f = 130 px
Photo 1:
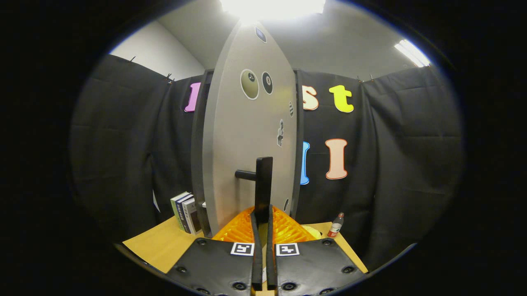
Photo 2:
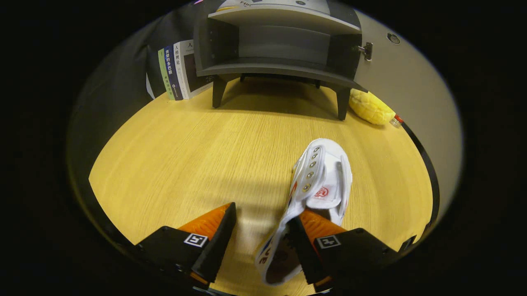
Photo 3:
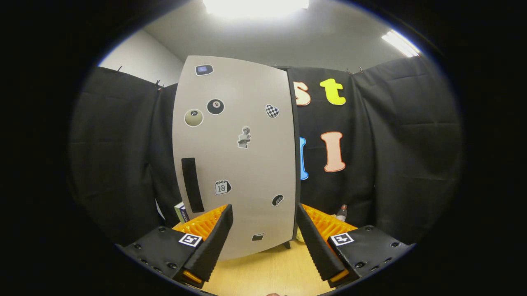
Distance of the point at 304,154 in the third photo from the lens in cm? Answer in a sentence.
The camera is separated from the point at 304,154 in the third photo by 85.3 cm.
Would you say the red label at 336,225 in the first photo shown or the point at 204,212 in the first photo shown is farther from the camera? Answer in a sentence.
Comparing the red label at 336,225 in the first photo shown with the point at 204,212 in the first photo shown, the object at greater depth is the red label at 336,225 in the first photo shown.
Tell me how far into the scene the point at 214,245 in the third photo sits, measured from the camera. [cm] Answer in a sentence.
Relative to the camera, the point at 214,245 in the third photo sits at a depth of 7.3 cm.
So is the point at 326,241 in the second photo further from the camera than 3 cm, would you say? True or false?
True
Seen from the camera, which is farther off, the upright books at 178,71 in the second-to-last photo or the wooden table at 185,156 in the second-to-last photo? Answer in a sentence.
Between the upright books at 178,71 in the second-to-last photo and the wooden table at 185,156 in the second-to-last photo, the object deeper in the scene is the upright books.
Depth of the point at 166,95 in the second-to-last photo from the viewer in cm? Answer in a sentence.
As far as I can tell, the point at 166,95 in the second-to-last photo is 36.3 cm from the camera.
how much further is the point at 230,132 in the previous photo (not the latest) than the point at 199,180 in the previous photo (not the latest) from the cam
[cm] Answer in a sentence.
The front-to-back separation from the point at 199,180 in the previous photo (not the latest) back to the point at 230,132 in the previous photo (not the latest) is 6.5 cm.
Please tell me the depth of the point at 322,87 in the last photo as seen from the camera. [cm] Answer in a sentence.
The camera is separated from the point at 322,87 in the last photo by 85.4 cm.
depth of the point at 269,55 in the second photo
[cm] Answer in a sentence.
The point at 269,55 in the second photo lies at roughly 34.3 cm from the camera.
